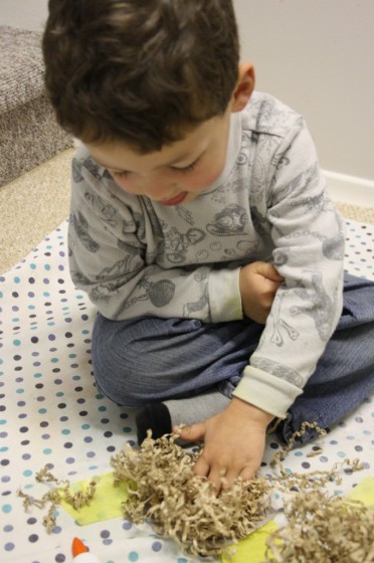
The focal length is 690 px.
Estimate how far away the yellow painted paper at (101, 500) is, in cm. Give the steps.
Edges: (62, 507), (125, 489)
Physical size: about 7.2 cm
Size in the image = sqrt((125 - 62)^2 + (507 - 489)^2) = 66 px
Distance = focal length * physical size / size in the image = 690 * 7.2 / 66 = 75.3 cm
